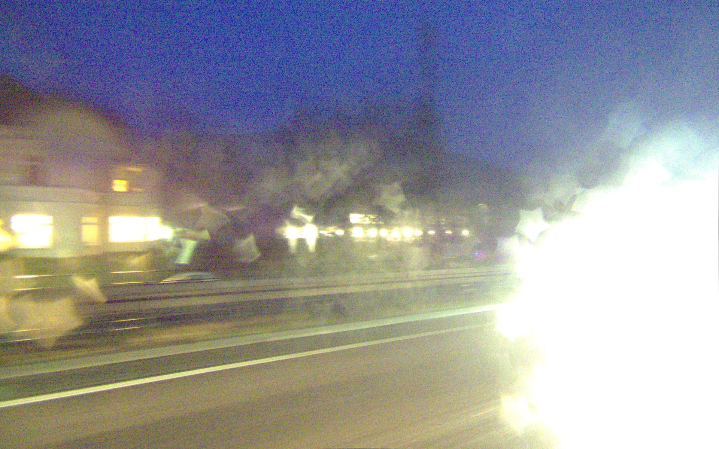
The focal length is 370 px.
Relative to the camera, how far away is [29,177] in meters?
29.1

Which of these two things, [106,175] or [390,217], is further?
[390,217]

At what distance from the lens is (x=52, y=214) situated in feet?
82.8

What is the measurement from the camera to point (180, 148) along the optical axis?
29.8 m

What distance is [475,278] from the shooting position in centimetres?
769

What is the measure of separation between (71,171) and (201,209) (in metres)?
8.82

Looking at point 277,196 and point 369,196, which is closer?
point 277,196

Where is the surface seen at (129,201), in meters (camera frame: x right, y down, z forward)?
(-20.02, -2.16, 31.67)

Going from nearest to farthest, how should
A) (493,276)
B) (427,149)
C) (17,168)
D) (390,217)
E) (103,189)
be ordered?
(493,276) < (427,149) < (17,168) < (103,189) < (390,217)

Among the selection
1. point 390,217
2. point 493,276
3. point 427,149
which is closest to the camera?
point 493,276

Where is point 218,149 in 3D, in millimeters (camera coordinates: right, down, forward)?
(-11349, -5910, 29060)

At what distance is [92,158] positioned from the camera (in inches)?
1132

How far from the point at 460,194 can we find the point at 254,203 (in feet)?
142

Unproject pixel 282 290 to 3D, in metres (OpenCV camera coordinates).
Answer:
(-1.21, 0.92, 5.58)

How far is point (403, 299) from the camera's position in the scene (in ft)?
23.5

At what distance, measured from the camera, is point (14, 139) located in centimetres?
2440

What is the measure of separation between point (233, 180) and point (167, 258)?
7456 millimetres

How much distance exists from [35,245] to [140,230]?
7761 millimetres

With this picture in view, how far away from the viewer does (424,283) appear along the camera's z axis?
23.1 feet

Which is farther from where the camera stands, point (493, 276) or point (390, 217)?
point (390, 217)

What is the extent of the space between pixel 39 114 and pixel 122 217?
31.0ft

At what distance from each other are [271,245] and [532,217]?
187 feet

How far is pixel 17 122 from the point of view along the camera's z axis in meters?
24.0
